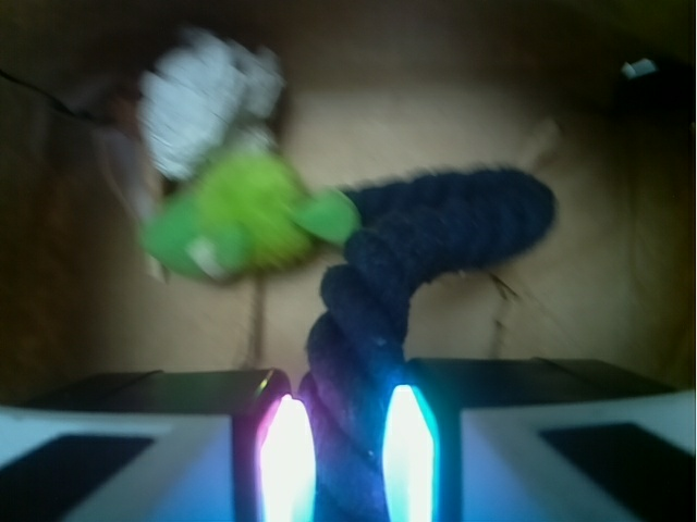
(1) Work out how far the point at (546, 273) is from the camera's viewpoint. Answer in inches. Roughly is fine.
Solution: about 6 inches
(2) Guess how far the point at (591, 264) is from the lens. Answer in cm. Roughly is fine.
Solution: about 15 centimetres
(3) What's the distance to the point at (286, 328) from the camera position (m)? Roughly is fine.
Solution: about 0.15 metres
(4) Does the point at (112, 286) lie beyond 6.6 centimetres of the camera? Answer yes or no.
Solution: yes
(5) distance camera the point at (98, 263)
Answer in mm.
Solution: about 158 millimetres
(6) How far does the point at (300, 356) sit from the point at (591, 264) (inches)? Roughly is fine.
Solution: about 5 inches
